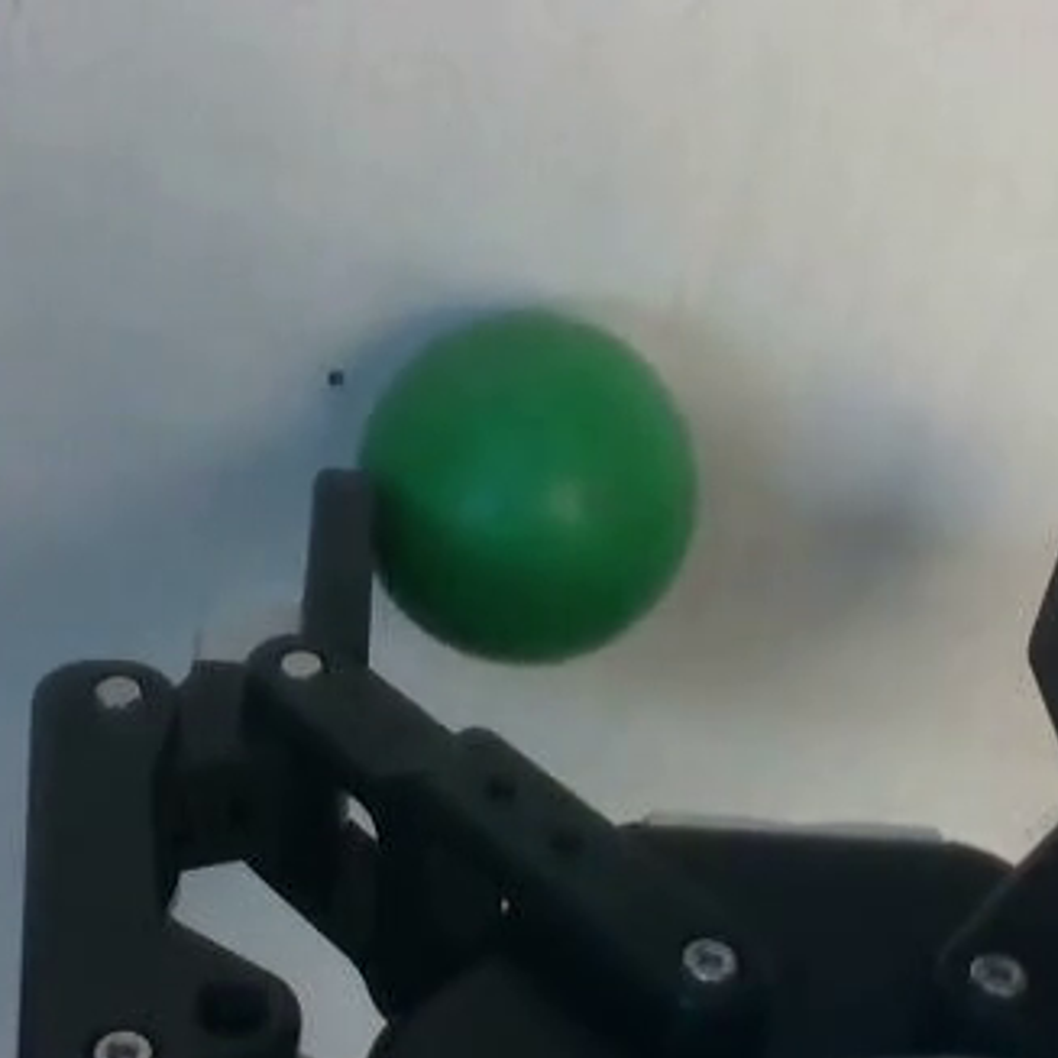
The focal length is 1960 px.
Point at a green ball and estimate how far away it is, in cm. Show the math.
Position in the image: (532, 483)
Opposite edges: (498, 312), (565, 658)
Size in pixels = √((565 − 498)² + (658 − 312)²) = 352 px
True size ≈ 4.3 cm
Depth = focal length × true size ÷ size in pixels = 1960 × 4.3 ÷ 352 = 23.9 cm
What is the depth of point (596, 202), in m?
0.249
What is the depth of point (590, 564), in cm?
23.6
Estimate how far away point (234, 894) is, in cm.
33.8
